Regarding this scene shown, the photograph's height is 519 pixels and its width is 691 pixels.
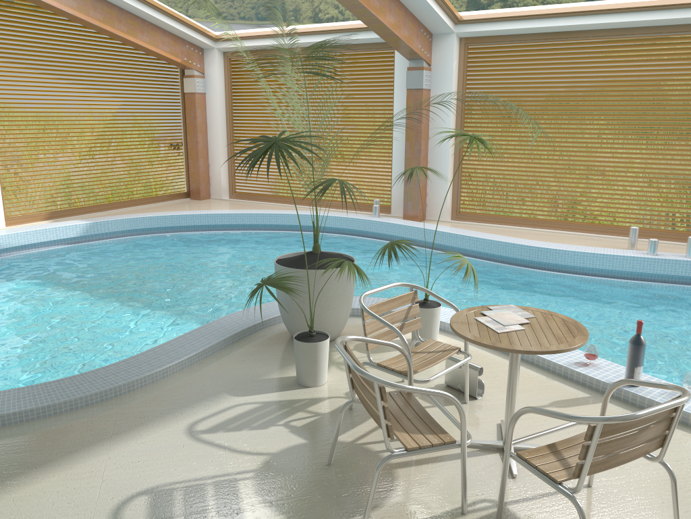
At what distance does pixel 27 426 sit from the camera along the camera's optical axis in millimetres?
3524

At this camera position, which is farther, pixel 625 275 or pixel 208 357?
pixel 625 275

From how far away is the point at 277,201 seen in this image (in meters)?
12.3

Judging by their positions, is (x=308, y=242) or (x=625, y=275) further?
(x=308, y=242)

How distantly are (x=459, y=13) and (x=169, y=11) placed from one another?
17.0 feet

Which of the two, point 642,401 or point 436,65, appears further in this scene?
point 436,65

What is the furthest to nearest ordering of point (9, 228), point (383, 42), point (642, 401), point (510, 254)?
1. point (383, 42)
2. point (9, 228)
3. point (510, 254)
4. point (642, 401)

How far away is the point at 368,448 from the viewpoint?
10.9 ft

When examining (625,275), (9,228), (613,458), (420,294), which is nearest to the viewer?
(613,458)

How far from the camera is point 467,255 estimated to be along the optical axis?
351 inches

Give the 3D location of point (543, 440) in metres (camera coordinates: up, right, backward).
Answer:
(-1.03, 1.12, -3.39)

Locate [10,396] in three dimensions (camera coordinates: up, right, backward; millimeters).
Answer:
(-849, -2081, -3717)

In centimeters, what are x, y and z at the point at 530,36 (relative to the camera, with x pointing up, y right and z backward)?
(343, 283, -919)

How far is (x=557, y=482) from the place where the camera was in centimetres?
241

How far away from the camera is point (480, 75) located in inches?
391

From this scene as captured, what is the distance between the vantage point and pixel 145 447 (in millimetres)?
3302

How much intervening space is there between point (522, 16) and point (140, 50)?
6840mm

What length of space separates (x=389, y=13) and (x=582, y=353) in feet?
19.1

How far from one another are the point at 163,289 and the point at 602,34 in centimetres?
710

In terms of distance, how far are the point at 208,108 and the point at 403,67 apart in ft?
14.7

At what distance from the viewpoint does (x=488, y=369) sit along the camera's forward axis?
4.34 m

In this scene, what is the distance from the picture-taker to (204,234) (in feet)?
34.2

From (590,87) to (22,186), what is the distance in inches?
564
